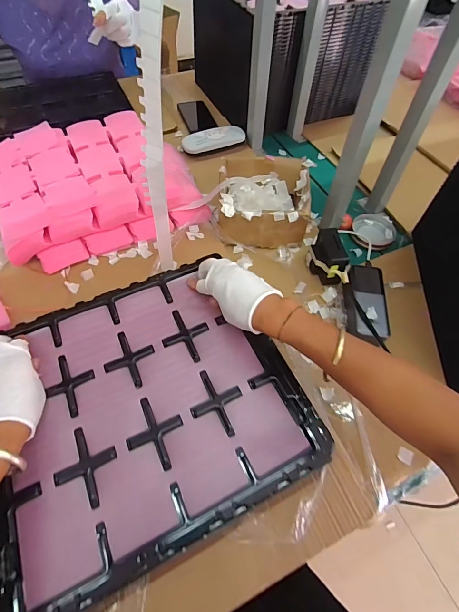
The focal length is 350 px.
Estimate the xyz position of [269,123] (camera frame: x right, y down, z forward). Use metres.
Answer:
(0.110, -0.493, 0.911)

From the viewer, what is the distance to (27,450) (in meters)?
0.425

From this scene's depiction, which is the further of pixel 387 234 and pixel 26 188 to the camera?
pixel 387 234

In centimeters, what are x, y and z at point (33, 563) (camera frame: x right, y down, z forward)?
(-19.5, 25.5, 38.3)

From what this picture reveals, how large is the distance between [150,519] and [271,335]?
23.8 centimetres

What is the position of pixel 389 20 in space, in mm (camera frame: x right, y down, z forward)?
(198, -354, 404)

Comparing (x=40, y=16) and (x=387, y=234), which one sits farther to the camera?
(x=40, y=16)

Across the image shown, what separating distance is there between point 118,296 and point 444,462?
0.448 meters

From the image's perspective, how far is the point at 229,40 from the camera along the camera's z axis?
942 mm

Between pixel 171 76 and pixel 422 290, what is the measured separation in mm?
940

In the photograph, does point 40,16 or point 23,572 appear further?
point 40,16

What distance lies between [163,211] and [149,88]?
0.198 meters

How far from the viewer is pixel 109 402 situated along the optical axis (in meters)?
0.467

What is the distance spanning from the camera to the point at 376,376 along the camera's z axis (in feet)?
1.202

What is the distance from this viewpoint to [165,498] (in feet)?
1.355

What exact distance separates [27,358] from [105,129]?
543 millimetres

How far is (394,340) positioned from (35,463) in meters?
0.555

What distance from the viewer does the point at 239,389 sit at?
47.3cm

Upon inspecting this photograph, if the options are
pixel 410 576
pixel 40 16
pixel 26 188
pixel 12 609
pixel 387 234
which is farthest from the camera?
pixel 410 576

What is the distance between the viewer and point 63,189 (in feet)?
2.077

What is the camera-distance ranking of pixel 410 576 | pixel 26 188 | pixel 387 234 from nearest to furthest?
1. pixel 26 188
2. pixel 387 234
3. pixel 410 576

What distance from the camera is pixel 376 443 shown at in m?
0.507

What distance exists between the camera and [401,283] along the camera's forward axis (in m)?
0.645
